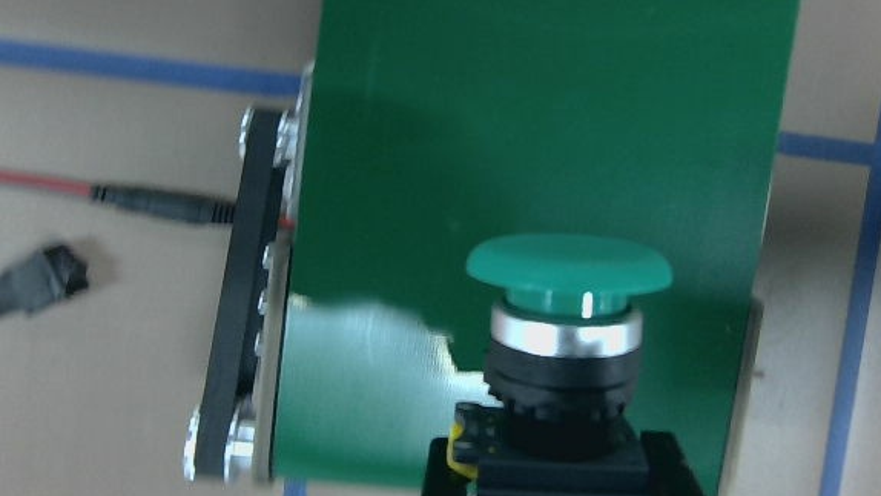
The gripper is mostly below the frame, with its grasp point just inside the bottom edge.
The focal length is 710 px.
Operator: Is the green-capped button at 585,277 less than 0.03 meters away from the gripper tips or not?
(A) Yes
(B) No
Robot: B
